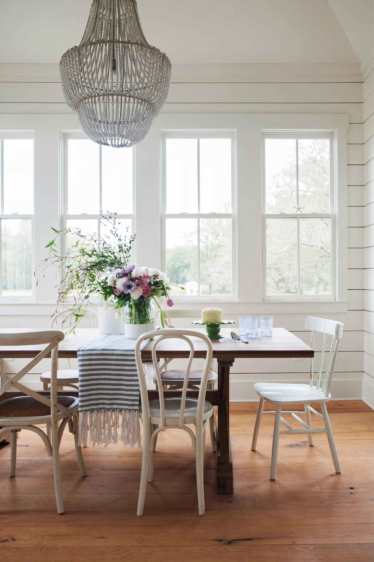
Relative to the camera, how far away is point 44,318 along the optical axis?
3.42 meters

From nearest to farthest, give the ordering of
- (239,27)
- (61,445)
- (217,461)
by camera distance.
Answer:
(217,461) < (61,445) < (239,27)

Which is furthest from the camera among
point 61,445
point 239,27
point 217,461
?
point 239,27

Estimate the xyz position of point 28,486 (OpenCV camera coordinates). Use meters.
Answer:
(-0.86, 1.11, 2.03)

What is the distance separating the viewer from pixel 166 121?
3406 mm

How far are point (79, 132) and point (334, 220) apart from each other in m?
2.48

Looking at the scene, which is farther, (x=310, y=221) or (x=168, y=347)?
(x=310, y=221)

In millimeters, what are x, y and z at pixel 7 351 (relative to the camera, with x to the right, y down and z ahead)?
(-952, 373, 2000)

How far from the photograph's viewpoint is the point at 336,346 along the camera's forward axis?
6.92 feet

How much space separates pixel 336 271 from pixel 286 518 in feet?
7.41

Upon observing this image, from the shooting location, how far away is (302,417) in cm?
297

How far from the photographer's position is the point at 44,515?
5.85 feet

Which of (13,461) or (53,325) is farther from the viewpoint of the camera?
(53,325)

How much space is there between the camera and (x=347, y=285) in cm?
343

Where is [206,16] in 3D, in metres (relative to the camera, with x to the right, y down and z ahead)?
(0.16, -2.13, 3.02)

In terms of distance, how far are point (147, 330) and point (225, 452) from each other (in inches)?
31.1

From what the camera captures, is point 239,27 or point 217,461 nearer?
point 217,461

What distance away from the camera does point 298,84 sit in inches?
135

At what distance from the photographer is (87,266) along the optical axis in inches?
91.1

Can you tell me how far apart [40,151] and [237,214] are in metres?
1.89

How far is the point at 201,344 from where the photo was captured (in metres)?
2.08

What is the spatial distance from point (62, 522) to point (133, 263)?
7.16ft

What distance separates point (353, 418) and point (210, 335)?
157 centimetres
